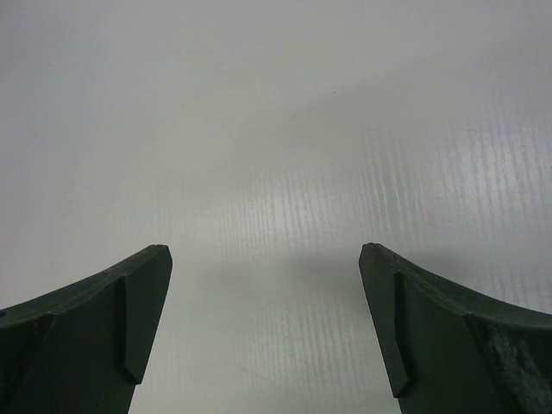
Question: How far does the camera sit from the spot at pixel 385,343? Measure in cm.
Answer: 12.0cm.

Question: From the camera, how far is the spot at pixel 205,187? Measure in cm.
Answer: 24.7cm.

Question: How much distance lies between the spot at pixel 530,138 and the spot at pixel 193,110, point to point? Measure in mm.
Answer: 215mm.

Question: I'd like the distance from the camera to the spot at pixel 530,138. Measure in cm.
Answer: 16.9cm.

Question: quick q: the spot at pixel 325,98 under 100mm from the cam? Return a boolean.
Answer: False

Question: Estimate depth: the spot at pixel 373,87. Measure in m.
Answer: 0.203m.

